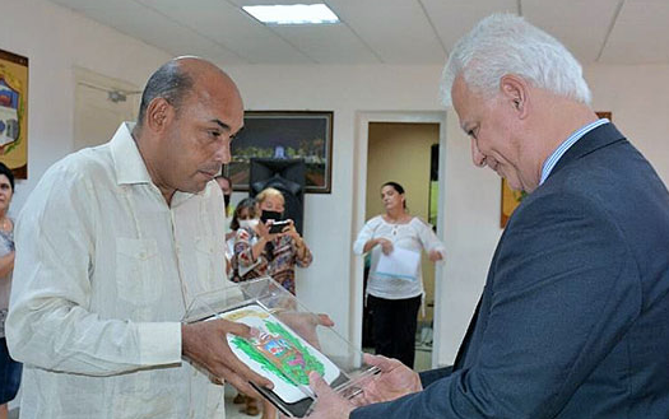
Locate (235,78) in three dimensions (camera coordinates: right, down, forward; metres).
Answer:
(-0.97, -1.28, 8.08)

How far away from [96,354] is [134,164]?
0.45 metres

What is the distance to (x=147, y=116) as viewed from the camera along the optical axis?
1866mm

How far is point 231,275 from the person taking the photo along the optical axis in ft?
18.3

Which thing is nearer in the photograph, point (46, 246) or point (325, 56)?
point (46, 246)

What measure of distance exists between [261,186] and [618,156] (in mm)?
6389

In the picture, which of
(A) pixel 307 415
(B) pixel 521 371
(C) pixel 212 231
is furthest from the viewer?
(C) pixel 212 231

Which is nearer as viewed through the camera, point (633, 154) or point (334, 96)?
point (633, 154)

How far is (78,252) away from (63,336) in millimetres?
180

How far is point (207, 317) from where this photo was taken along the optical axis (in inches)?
67.6

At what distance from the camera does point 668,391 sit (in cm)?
124

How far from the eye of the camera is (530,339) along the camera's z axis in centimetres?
118

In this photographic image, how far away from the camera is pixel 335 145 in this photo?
785 cm

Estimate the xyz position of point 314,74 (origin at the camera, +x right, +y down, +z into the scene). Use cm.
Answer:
(-20, -128, 792)

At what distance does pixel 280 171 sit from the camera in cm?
778

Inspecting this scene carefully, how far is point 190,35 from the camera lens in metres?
6.73

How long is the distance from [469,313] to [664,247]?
6533 mm

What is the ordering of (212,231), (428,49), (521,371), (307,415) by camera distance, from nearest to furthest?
(521,371), (307,415), (212,231), (428,49)

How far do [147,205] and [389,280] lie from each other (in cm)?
487

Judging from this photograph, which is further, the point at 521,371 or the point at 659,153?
the point at 659,153

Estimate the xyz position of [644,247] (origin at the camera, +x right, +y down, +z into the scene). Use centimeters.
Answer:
(44, 5, 120)

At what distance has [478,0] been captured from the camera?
5332 millimetres

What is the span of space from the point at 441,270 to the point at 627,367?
6467 millimetres
